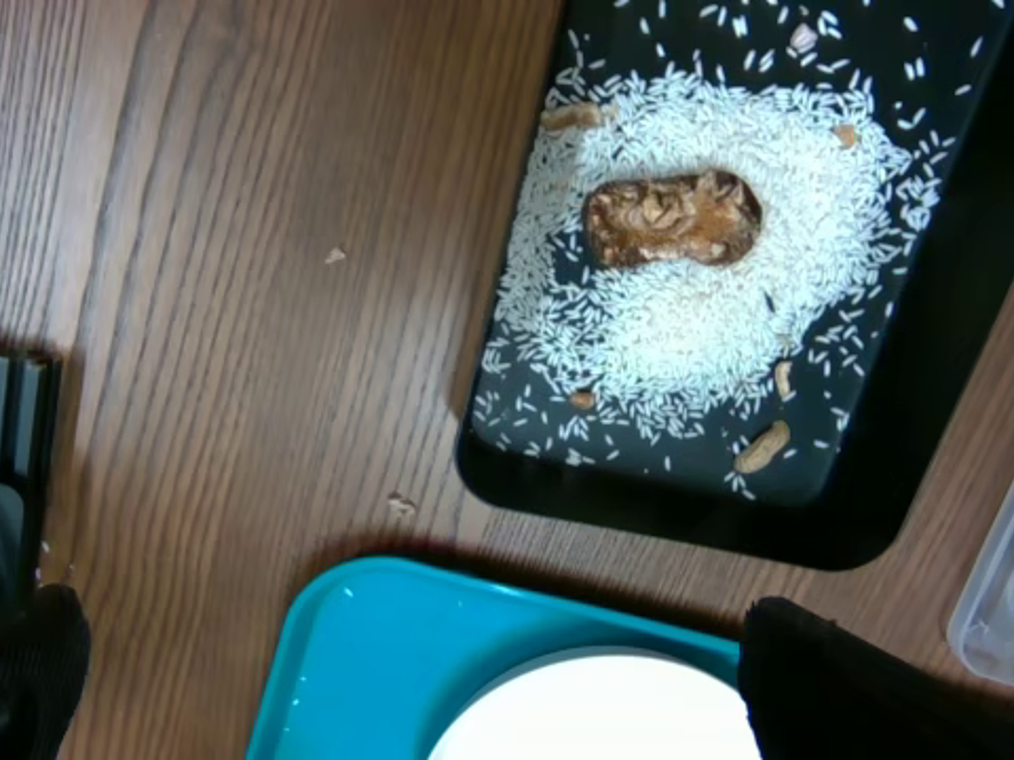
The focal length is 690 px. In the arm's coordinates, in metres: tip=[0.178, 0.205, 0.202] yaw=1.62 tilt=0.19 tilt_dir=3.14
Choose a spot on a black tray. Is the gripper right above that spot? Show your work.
Black tray: pixel (820, 520)
Where the gripper would land: (408, 333)
Offset right in the picture ≈ 0.188 m
Offset up in the picture ≈ -0.080 m
Picture right, in the arm's axes = (cos(yaw), sin(yaw)) = (cos(1.62), sin(1.62)) = (-0.049, 0.999)
Picture up, in the arm's axes = (-sin(yaw), cos(yaw)) = (-0.999, -0.049)
Move = offset right × picture right + offset up × picture up = 0.188 × (-0.049, 0.999) + (-0.080) × (-0.999, -0.049) = (0.071, 0.192) m
Goal = tip + move = (0.178, 0.205) + (0.071, 0.192) = (0.249, 0.397) m
Length of the move = √(0.071² + 0.192²) = 0.205 m
Lined up (within 0.02 m)? 0.205 ≥ 0.02, so no
